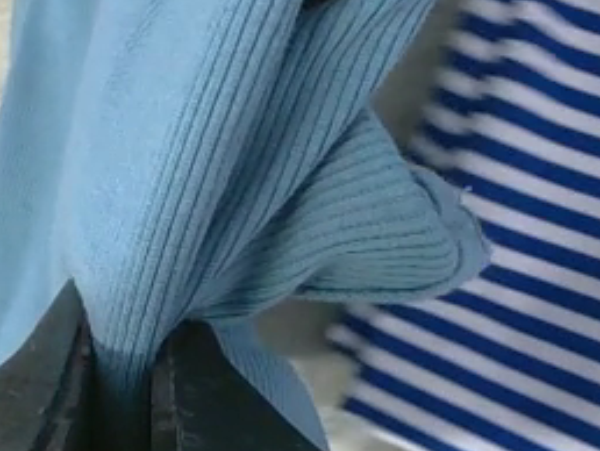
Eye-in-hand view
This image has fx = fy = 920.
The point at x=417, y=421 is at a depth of 0.262 m.
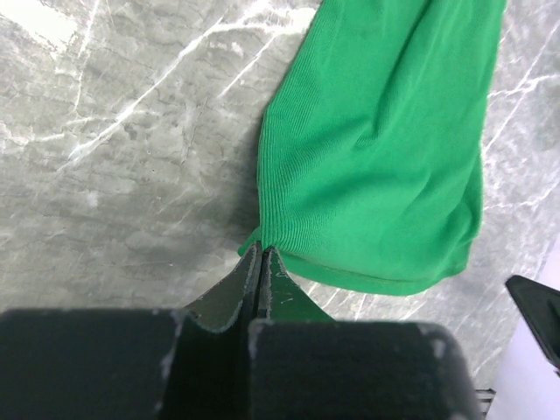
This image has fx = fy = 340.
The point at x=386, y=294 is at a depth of 0.349 m.
